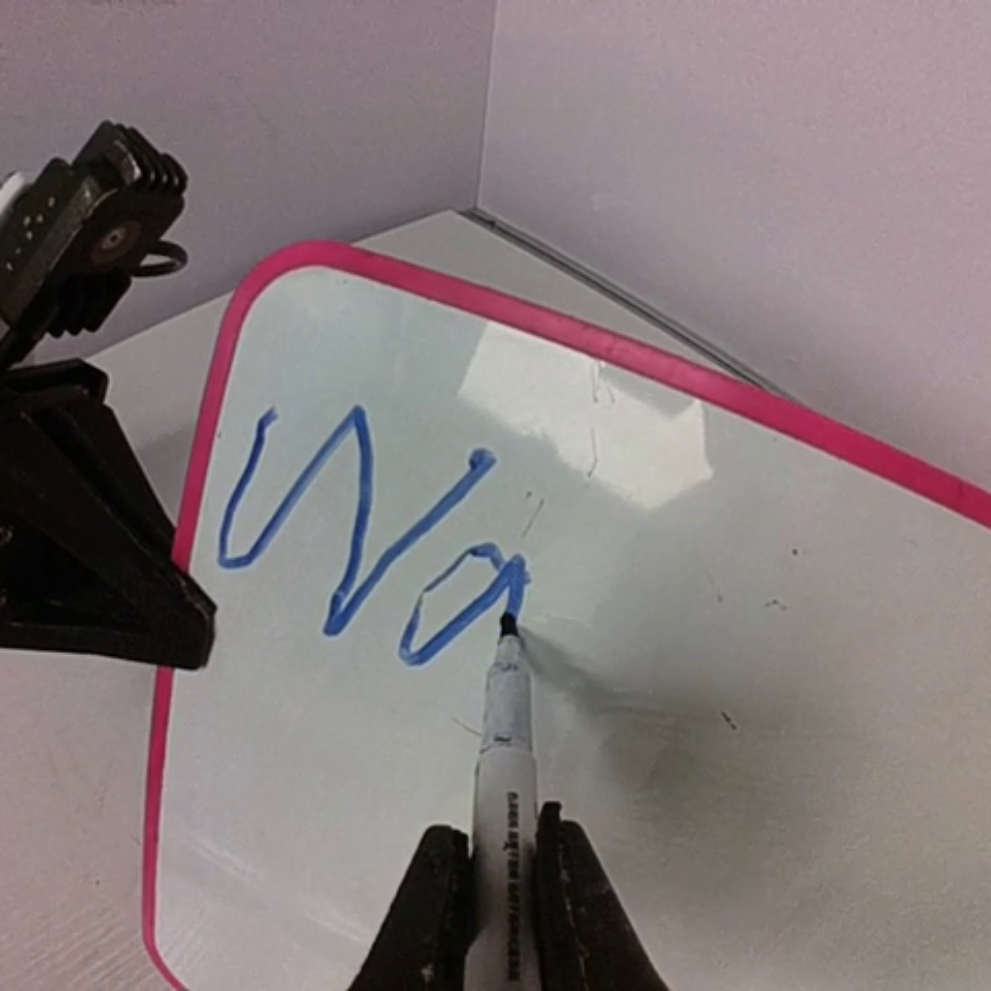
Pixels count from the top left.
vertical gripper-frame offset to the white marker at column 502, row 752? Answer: Up 0.003 m
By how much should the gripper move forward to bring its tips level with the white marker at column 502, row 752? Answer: Roughly 0.018 m
